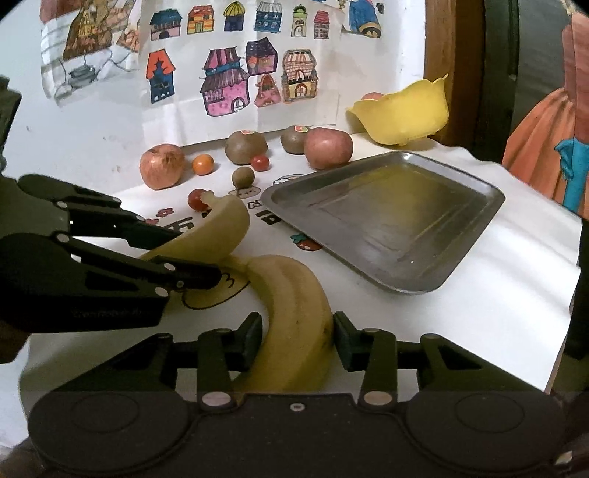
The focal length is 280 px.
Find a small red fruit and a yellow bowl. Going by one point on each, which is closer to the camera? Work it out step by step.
Small red fruit: pixel (193, 201), depth ≈ 28.2 cm
Yellow bowl: pixel (412, 113), depth ≈ 38.8 cm
Depths: 28.2 < 38.8
Closer: small red fruit
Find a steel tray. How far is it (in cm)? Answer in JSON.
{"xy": [401, 216], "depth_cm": 27.7}
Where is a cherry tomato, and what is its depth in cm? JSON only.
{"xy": [260, 163], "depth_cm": 36.9}
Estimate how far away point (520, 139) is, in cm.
54.7
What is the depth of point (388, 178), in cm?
35.6
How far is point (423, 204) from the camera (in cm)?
30.1
